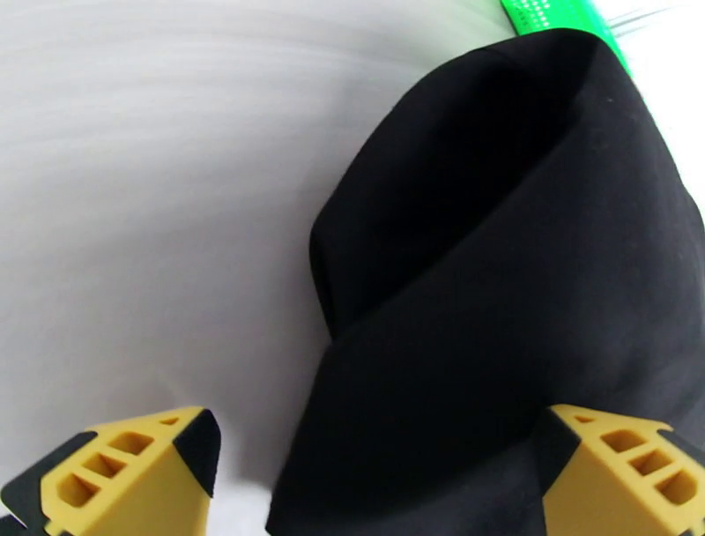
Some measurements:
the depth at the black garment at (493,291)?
9.3 centimetres.
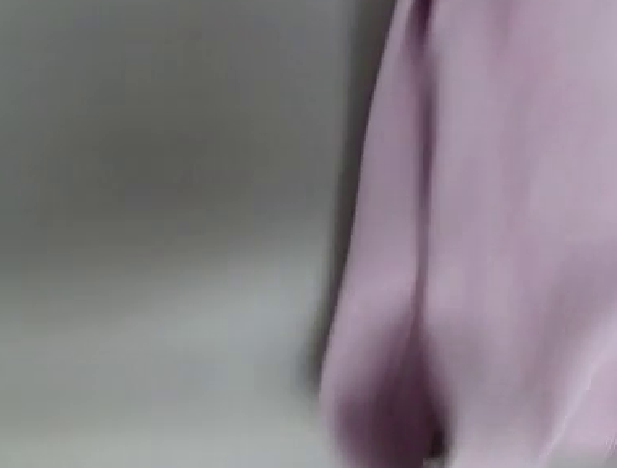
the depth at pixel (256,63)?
15.2 centimetres.
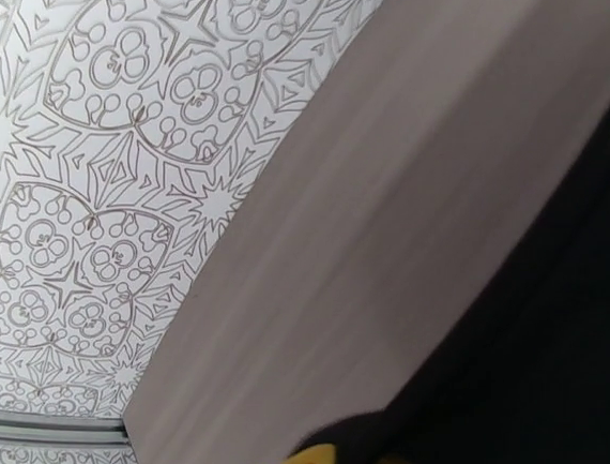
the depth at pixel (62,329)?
38.8 centimetres.
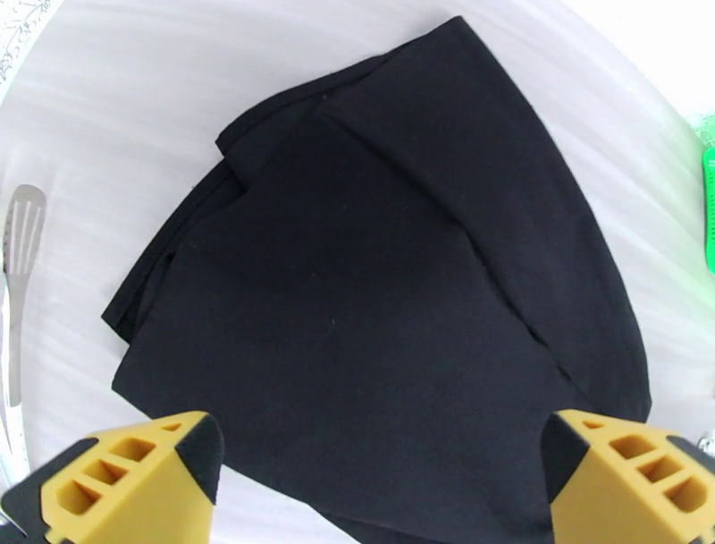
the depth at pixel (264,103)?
21.0 centimetres.
